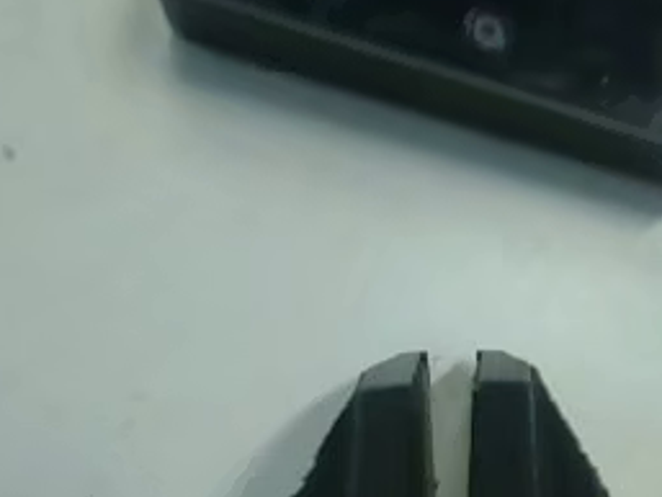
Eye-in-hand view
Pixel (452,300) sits one hundred twenty-one millimetres from the camera.
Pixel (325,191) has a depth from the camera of one hundred twenty-four millimetres.
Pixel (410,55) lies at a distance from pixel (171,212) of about forty-two millimetres.
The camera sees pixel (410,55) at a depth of one hundred thirteen millimetres.
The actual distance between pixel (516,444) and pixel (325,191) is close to fifty-five millimetres.
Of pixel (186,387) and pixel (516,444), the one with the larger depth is pixel (186,387).
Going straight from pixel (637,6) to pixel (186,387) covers eighty-seven millimetres.
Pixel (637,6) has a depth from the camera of one hundred fifteen millimetres.
